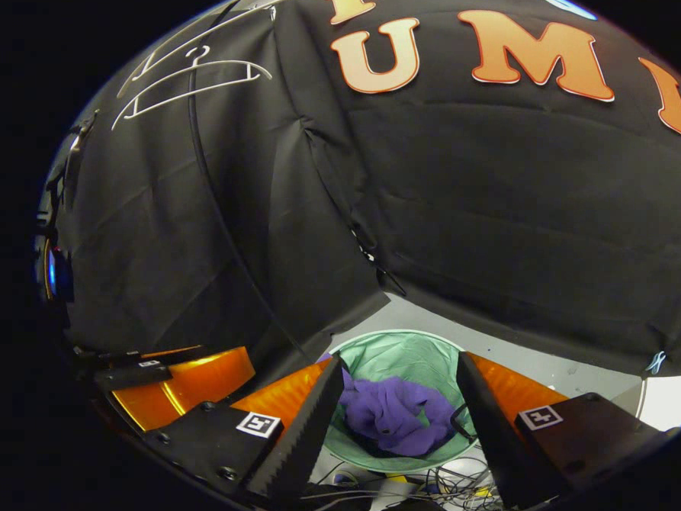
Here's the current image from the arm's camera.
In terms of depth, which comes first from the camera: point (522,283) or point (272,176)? point (522,283)
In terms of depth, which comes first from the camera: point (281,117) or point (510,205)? point (510,205)
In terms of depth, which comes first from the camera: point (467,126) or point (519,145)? point (519,145)
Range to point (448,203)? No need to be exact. 26 inches
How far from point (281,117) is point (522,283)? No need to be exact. 43 inches
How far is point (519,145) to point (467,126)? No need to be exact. 6 inches
